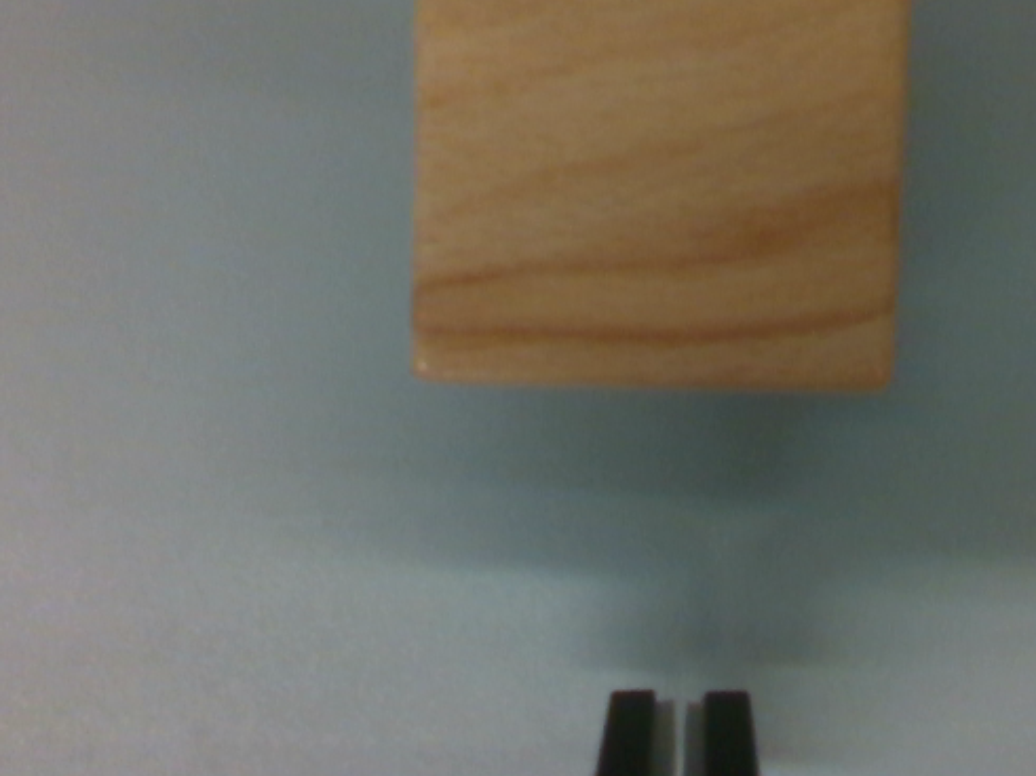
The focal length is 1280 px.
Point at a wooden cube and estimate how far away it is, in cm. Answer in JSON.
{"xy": [663, 79], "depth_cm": 11.8}
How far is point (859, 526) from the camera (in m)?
0.163
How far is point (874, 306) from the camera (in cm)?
12.2
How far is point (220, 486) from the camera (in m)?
0.159
